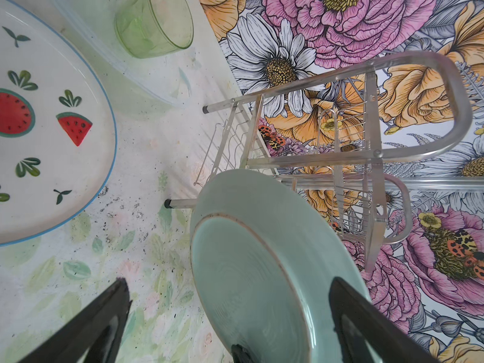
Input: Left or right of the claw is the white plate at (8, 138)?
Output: left
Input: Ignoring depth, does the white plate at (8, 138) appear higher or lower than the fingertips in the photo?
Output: higher
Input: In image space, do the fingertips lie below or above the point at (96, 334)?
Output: above
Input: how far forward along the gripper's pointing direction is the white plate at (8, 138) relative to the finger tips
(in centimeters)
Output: 13 centimeters
